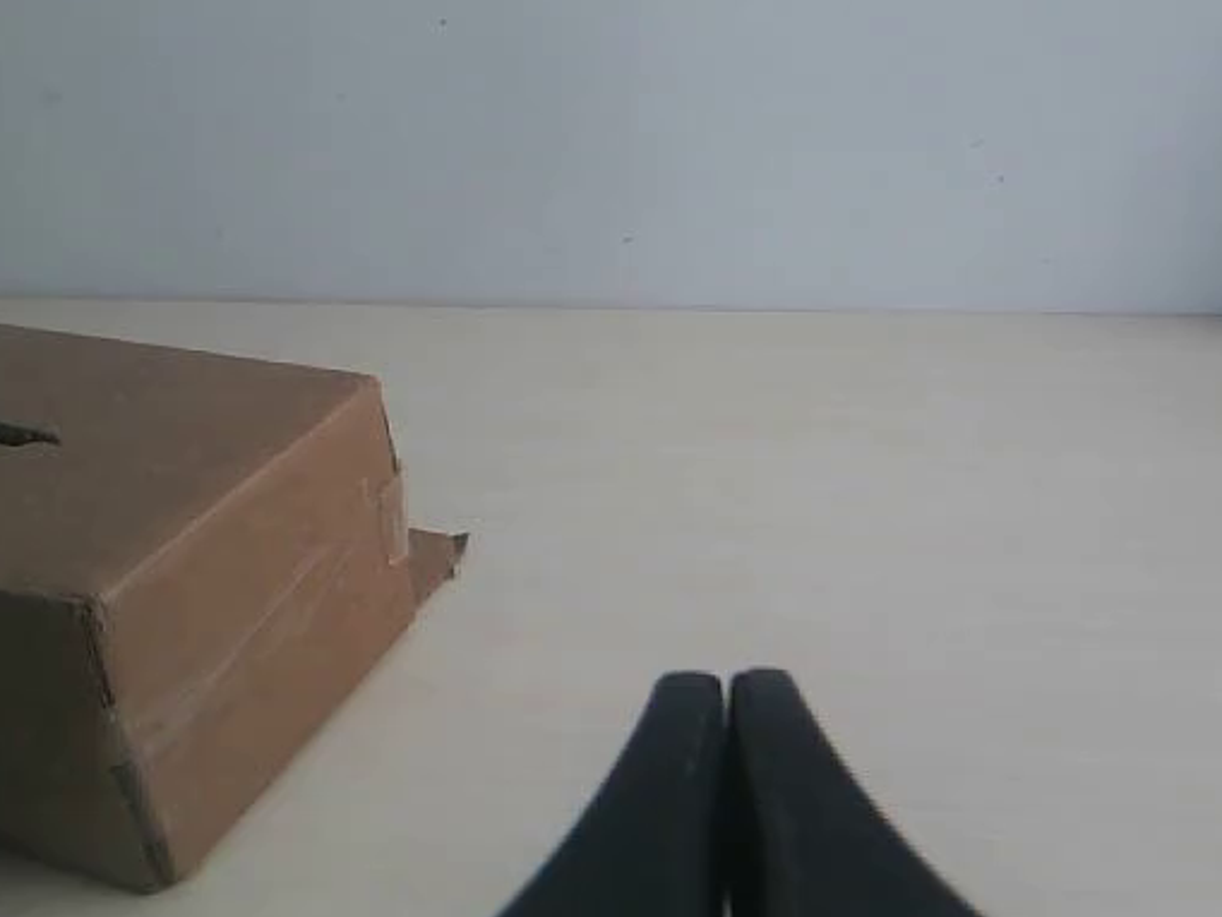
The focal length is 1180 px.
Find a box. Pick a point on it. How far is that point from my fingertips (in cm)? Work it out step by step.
Where the fingertips would meet: pixel (726, 763), depth: about 12.0 cm
Box: pixel (183, 555), depth: about 33.1 cm
Ahead = object depth - fingertip depth = 33.1 - 12.0 = 21.1 cm
Right of the fingertips: about -14.8 cm
Down from the fingertips: about 0.1 cm
Straight-line distance = sqrt(ahead^2 + right^2 + down^2) = sqrt(21.1^2 + (-14.8)^2 + 0.1^2) = 25.8 cm
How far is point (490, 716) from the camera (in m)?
0.414
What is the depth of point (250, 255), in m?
0.711
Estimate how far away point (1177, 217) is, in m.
0.647
